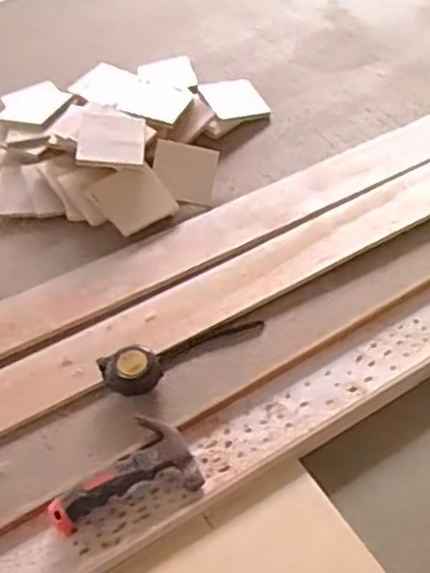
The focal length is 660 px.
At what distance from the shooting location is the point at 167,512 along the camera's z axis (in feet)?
2.280

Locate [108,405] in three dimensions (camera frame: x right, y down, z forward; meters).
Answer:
(-0.128, 0.147, 0.826)

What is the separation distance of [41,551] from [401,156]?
2.396 ft

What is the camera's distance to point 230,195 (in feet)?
3.396

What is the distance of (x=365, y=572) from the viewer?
0.601m

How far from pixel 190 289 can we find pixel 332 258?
0.641ft

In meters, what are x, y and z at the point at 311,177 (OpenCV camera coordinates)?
(0.146, -0.154, 1.015)

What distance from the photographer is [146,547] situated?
674 mm

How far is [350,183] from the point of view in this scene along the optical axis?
0.991 m

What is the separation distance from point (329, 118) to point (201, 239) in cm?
31.6

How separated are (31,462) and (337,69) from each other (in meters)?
0.818

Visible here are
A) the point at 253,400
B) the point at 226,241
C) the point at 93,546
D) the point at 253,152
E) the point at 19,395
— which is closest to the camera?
the point at 93,546

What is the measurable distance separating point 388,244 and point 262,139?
11.70 inches

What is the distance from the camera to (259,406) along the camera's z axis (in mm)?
764

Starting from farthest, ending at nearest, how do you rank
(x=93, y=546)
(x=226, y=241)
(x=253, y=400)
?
(x=226, y=241)
(x=253, y=400)
(x=93, y=546)

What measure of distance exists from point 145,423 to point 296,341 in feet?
0.693

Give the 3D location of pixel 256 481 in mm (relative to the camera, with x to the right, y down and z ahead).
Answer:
(43, 212, 701)

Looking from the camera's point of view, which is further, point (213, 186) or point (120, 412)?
point (213, 186)

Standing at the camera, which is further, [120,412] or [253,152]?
[253,152]

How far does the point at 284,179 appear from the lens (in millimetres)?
1018

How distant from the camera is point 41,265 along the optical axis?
3.308 feet

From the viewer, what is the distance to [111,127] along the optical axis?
1037 mm

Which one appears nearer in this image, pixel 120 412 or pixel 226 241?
pixel 120 412
